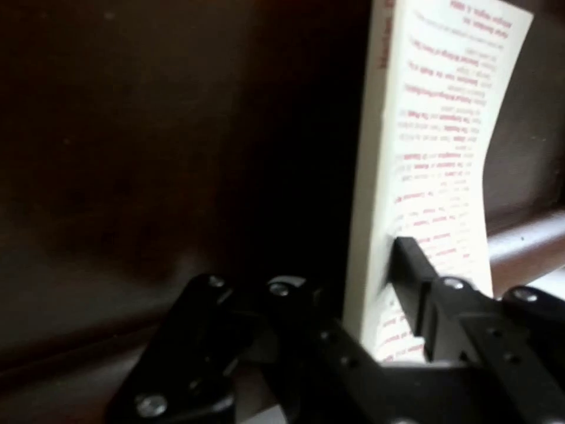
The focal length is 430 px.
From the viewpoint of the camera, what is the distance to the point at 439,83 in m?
0.169

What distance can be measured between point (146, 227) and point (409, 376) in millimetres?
93

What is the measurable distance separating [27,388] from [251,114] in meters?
0.110

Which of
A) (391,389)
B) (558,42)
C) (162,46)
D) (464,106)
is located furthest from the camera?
(558,42)

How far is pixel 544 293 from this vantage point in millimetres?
120

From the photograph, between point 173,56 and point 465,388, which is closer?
point 465,388

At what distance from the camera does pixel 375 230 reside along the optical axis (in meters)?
0.138

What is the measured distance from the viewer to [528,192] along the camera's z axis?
277mm

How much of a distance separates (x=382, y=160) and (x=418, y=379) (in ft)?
0.225

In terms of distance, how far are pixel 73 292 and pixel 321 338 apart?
81 mm

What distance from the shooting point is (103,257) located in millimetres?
136

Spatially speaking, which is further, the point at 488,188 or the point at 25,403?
the point at 488,188

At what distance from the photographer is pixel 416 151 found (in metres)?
0.169

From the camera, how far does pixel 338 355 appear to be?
0.092 meters

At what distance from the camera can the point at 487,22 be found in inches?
7.07

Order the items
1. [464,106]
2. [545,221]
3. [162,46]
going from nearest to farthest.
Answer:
[162,46], [464,106], [545,221]

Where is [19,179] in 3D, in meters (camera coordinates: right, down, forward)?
(-0.069, -0.009, 0.115)

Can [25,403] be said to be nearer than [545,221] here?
Yes

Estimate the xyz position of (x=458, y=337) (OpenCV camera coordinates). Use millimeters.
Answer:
(40, 28, 96)

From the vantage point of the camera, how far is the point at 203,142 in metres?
0.139

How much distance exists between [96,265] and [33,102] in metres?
0.051

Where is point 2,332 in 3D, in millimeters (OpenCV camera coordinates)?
(-81, 35, 128)

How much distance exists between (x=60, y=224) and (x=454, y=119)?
0.497ft
